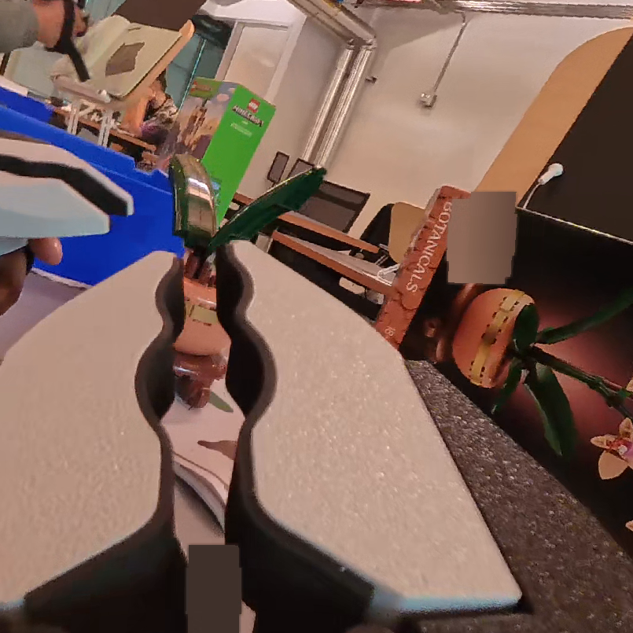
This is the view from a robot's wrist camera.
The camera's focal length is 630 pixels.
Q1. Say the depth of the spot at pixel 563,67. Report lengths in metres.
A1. About 0.587 m from the camera.

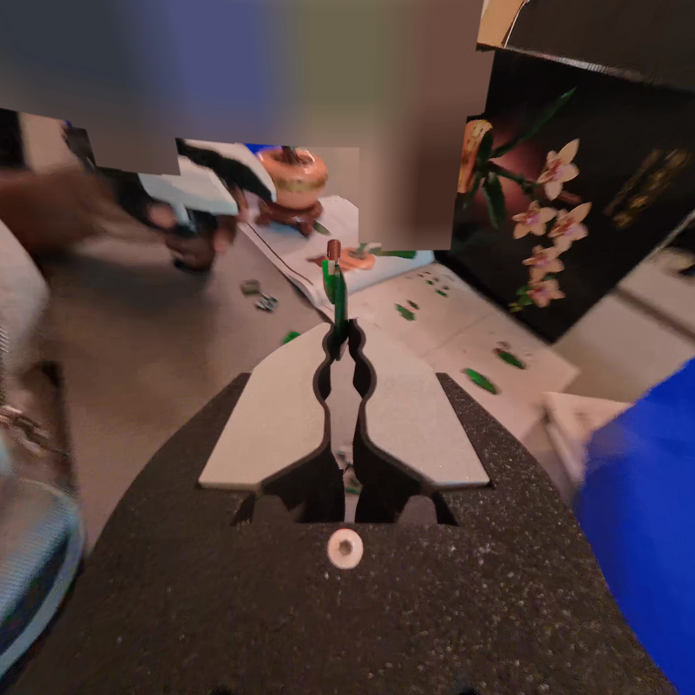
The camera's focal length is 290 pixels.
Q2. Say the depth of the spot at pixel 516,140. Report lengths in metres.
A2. About 0.259 m from the camera.

